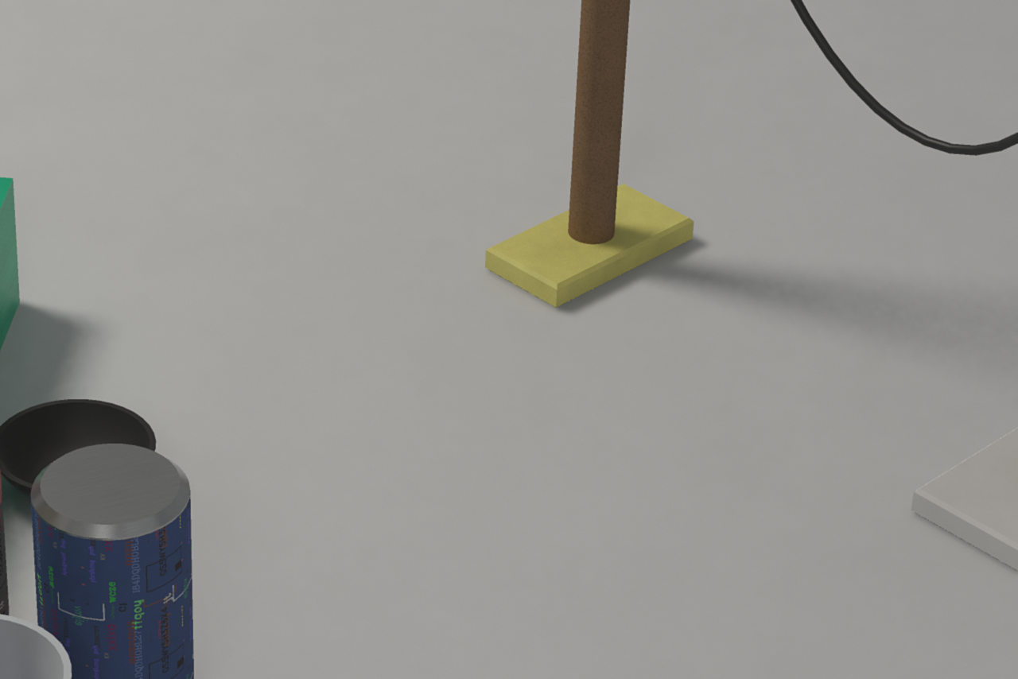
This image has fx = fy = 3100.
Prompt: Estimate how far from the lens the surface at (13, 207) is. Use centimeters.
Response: 160 cm

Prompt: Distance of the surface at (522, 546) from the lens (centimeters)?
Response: 147 cm

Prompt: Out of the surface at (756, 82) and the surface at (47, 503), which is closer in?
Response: the surface at (47, 503)

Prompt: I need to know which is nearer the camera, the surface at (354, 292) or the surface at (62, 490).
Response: the surface at (62, 490)

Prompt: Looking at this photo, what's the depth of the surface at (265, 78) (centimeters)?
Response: 185 cm

